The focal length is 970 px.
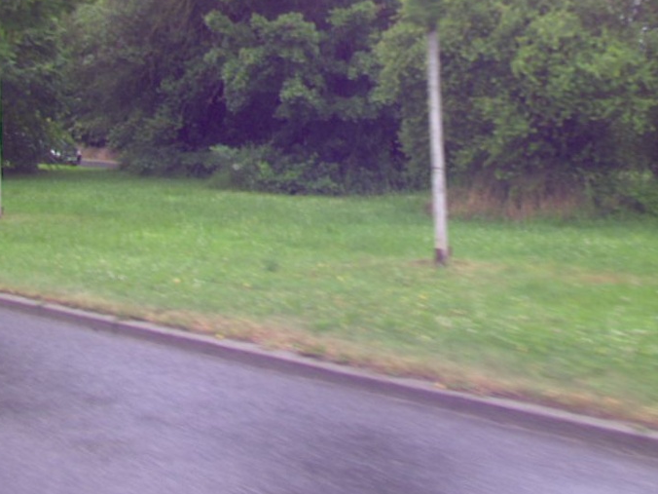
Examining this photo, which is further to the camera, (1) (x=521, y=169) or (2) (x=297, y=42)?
(2) (x=297, y=42)

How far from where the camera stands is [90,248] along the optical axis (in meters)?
11.0

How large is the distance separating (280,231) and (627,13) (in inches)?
272

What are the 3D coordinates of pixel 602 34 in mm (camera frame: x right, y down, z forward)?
(4621, -3473, 16061)

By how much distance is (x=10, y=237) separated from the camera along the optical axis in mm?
12239

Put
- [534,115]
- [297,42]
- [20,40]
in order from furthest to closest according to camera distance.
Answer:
[297,42], [534,115], [20,40]

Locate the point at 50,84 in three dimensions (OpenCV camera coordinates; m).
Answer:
(-8.19, -4.66, 28.36)

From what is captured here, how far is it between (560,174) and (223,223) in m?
5.85

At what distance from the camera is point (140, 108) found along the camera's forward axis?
32286 millimetres

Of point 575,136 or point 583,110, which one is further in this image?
point 575,136

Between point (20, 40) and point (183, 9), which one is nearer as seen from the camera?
point (20, 40)

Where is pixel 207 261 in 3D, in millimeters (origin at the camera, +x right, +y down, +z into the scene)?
(-1185, 126, 9623)

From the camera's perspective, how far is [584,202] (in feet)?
54.2

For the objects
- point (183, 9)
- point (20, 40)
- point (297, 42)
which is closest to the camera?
point (20, 40)

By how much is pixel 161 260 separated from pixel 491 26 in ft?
28.9

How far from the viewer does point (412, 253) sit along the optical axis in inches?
422

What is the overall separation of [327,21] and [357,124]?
2591mm

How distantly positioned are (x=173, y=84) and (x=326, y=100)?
8.98m

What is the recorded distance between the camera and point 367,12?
69.8ft

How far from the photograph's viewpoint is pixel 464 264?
931 cm

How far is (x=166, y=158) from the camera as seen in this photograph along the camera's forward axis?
29869 millimetres

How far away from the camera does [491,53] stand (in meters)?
16.4

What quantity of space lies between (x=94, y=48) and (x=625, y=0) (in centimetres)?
1875
